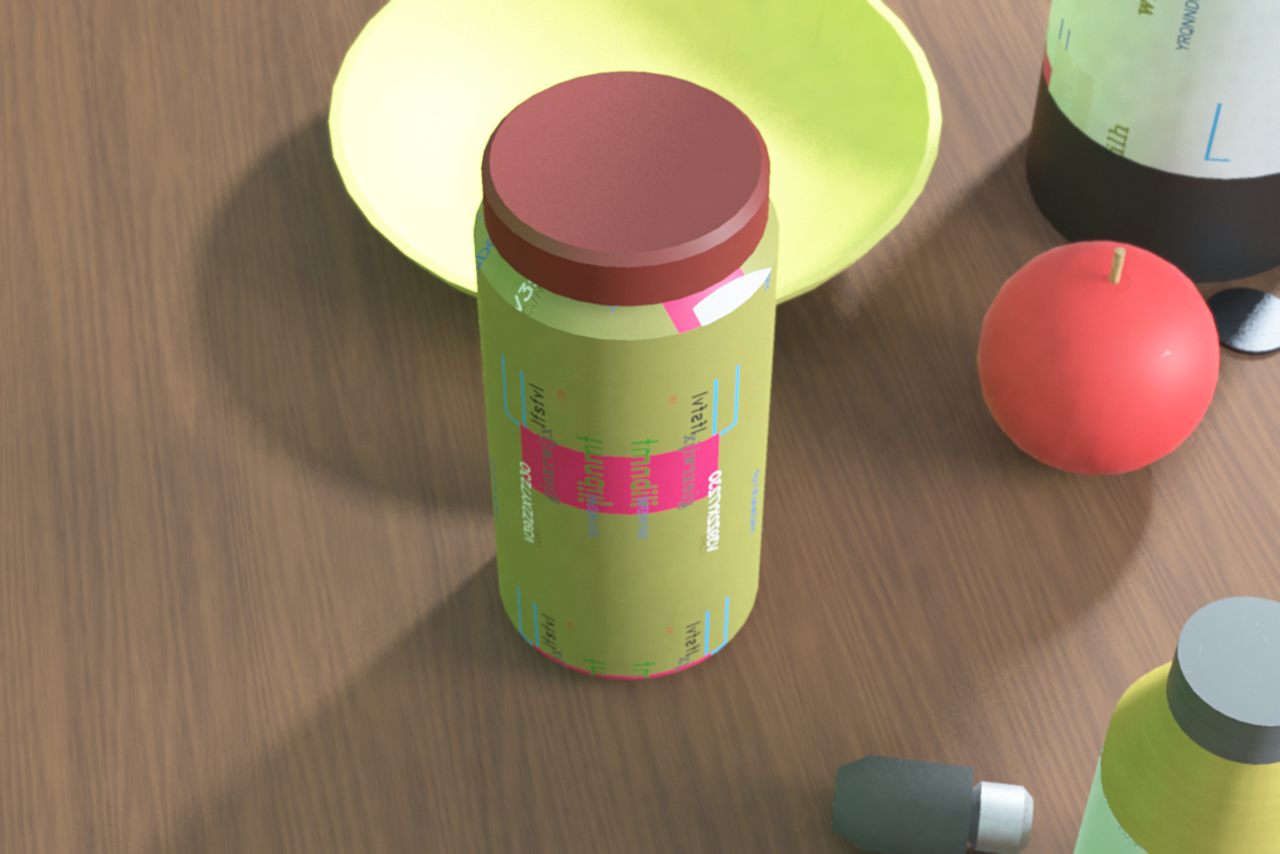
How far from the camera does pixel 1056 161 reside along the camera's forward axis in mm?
645

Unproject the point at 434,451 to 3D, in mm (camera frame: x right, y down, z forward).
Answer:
(-54, 6, 603)

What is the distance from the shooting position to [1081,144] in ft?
2.07

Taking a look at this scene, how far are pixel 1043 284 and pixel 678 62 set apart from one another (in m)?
0.17

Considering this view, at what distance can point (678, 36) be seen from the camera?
0.70 metres

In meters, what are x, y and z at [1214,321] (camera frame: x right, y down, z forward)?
(0.159, -0.029, 0.632)

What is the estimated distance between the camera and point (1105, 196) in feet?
2.08

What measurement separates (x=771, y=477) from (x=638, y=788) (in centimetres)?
10.2

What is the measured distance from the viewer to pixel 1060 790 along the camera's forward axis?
0.53m

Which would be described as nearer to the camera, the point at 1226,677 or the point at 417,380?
the point at 1226,677

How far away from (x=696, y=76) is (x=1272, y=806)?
0.33m

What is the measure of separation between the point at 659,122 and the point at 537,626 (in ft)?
0.45

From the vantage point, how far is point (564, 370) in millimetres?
469

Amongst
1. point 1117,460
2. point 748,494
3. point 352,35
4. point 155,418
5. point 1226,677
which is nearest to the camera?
point 1226,677

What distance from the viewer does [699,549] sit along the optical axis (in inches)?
20.33

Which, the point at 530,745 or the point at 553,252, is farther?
the point at 530,745

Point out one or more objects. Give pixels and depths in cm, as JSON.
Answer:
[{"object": "coin", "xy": [1246, 320], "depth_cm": 63.2}, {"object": "plug", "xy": [927, 808], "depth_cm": 50.6}]

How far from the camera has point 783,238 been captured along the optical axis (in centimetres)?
65.0
